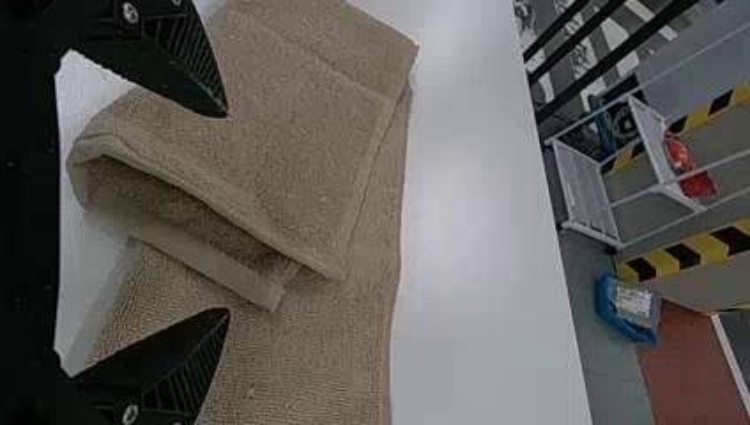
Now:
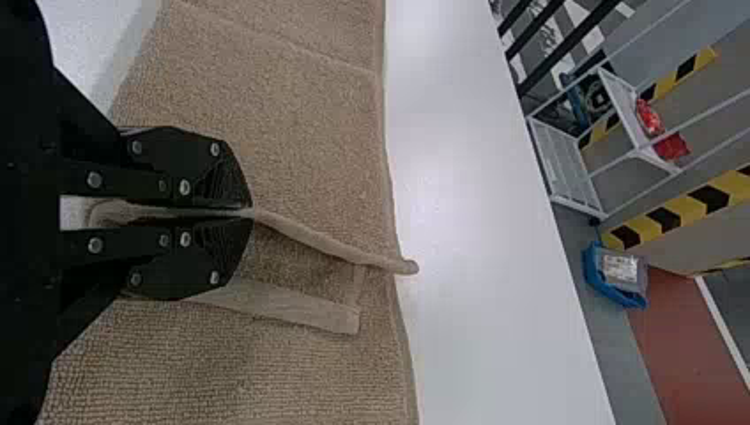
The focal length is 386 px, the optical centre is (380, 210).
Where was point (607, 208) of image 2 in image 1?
[625, 238]
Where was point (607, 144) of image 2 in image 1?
[631, 171]
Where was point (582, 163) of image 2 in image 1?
[604, 191]
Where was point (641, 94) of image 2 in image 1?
[670, 126]
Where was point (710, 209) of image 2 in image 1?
[732, 251]
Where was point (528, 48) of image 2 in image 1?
[558, 67]
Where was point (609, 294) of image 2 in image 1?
[618, 327]
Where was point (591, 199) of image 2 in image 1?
[610, 228]
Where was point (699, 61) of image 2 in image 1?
[735, 97]
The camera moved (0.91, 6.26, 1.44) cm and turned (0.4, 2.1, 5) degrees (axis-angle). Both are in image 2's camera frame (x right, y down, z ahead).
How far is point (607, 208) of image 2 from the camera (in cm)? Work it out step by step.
In image 1: (625, 238)
Lens distortion: small
With the camera's turn undone = (625, 238) rotated by (-0.4, -2.1, -5) degrees = (607, 220)
Parallax in y = 220 - 208 = 12 px
Pixels from centre = 220 - 210 = 10 px
Depth = (focal length × move down - pixels from centre × move ahead) / parallax = (386 × 6.26 - 10 × 1.44) / 12 = (2416.36 - 14.4) / 12 = 2401.96 / 12 = 200.2 cm
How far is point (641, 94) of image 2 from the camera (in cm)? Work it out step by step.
In image 1: (670, 126)
Lens distortion: small
With the camera's turn undone = (670, 126) rotated by (-0.4, -2.1, -5) degrees = (640, 107)
Parallax in y = 107 - 94 = 13 px
Pixels from centre = 107 - 210 = -103 px
Depth = (focal length × move down - pixels from centre × move ahead) / parallax = (386 × 6.26 - (-103) × 1.44) / 13 = (2416.36 - (-148.32)) / 13 = 2564.68 / 13 = 197.3 cm
